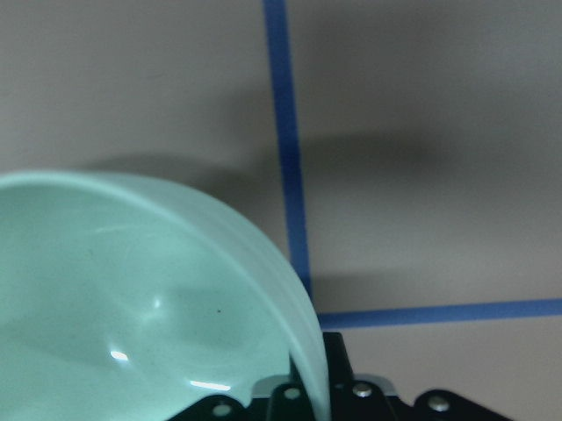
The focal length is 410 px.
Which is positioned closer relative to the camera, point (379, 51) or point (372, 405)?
point (372, 405)

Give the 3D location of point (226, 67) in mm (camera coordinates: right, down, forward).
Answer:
(-26, -64, 182)

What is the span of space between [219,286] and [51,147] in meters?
0.10

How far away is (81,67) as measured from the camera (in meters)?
0.18

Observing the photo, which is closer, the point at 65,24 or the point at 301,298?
the point at 301,298

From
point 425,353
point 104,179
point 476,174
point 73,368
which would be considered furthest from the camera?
point 425,353

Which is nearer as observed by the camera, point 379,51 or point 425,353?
point 379,51

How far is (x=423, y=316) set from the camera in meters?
0.21

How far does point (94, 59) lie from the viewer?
0.18m

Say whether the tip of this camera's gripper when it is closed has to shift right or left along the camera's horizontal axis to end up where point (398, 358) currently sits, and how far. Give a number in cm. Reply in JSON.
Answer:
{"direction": "right", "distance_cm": 4.8}

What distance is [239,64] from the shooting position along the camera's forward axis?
181mm

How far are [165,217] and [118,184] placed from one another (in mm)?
20

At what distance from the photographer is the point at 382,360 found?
21.6 centimetres

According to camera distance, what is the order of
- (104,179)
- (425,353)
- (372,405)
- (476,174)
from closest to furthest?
1. (372,405)
2. (104,179)
3. (476,174)
4. (425,353)

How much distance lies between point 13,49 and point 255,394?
18.1 cm

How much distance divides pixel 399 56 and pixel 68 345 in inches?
7.42

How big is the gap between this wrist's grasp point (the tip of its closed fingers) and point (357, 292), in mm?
56

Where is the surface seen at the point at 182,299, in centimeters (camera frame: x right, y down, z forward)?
(-4.4, 3.9, 17.9)

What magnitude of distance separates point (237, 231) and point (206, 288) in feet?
0.14

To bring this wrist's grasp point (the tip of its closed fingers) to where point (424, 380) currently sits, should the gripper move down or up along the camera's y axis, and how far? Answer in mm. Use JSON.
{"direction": "down", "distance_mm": 33}

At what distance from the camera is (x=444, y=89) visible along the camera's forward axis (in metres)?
0.18

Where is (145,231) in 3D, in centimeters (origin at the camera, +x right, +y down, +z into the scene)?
(-5.7, 0.8, 16.7)

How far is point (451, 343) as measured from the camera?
0.696 ft

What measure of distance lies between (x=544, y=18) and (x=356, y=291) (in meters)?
0.15

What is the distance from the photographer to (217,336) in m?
0.18

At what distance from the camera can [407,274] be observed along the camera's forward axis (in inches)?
8.05

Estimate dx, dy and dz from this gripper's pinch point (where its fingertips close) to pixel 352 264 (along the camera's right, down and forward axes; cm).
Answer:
(2.2, -3.1, 4.4)
